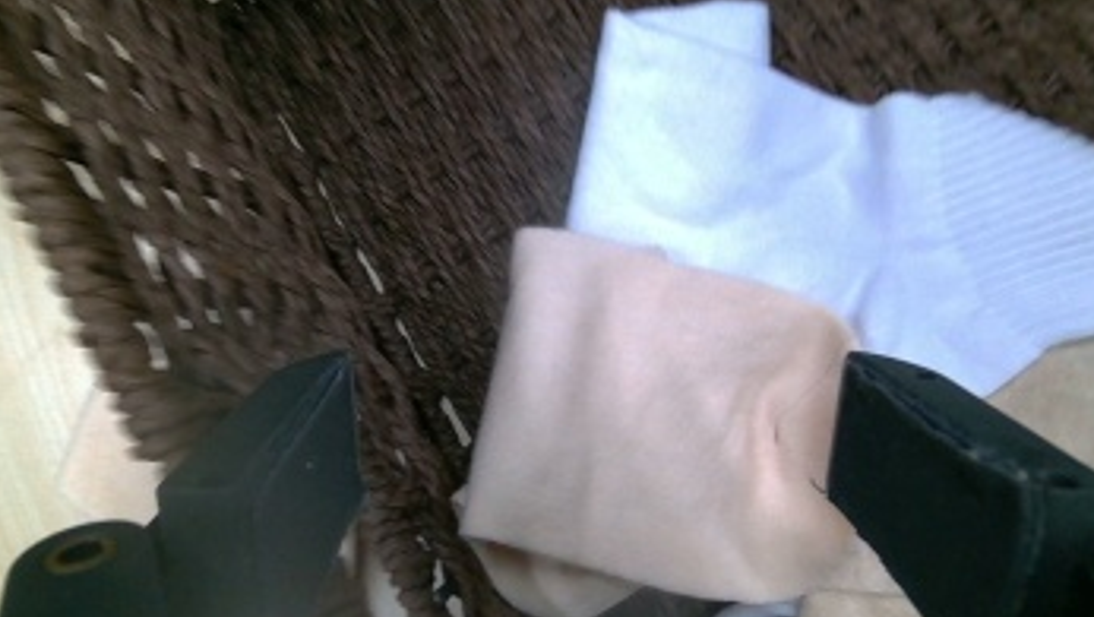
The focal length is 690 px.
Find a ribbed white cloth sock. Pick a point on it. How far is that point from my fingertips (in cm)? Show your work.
Where the fingertips would meet: pixel (587, 390), depth ≈ 11.2 cm
Ribbed white cloth sock: pixel (994, 242), depth ≈ 16.8 cm
Forward = object depth - fingertip depth = 16.8 - 11.2 = 5.6 cm
Right of the fingertips ≈ 10.5 cm
Down from the fingertips ≈ -3.3 cm
Distance = sqrt(forward^2 + right^2 + down^2) = sqrt(5.6^2 + 10.5^2 + (-3.3)^2) = 12.3 cm
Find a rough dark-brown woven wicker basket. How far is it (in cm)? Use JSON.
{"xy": [355, 194], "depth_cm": 21.3}
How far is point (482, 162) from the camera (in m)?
0.208
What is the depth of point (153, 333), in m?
0.106
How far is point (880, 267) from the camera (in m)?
0.178
